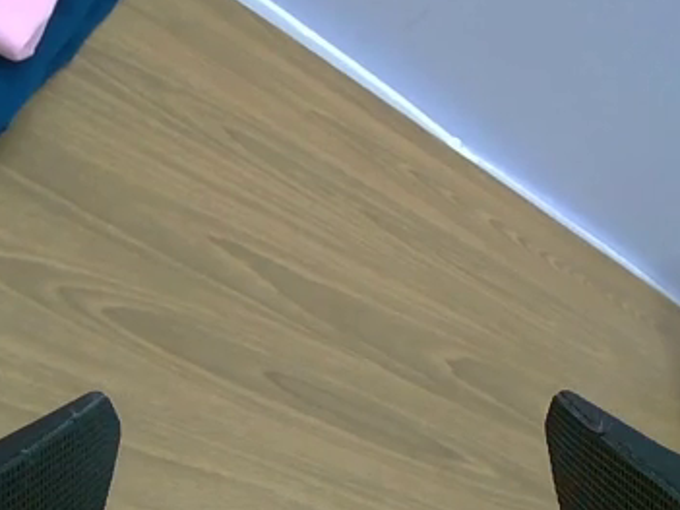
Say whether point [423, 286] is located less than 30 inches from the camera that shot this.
Yes
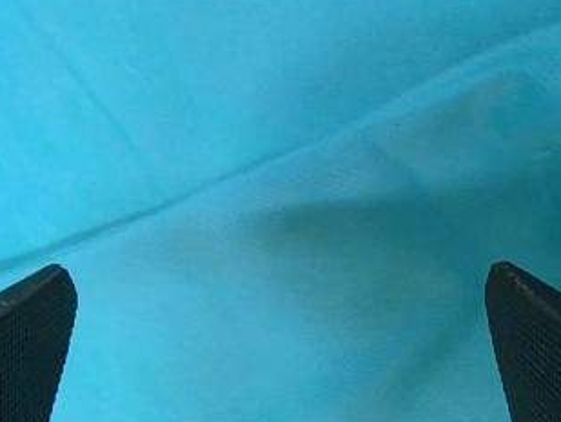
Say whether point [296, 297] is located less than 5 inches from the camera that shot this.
No
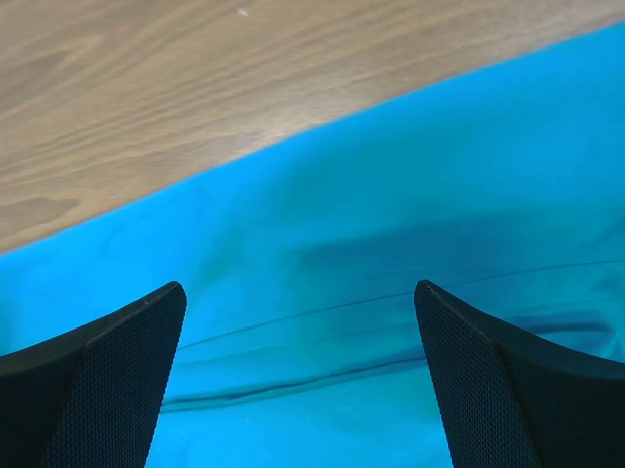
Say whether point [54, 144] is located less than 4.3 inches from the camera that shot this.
No
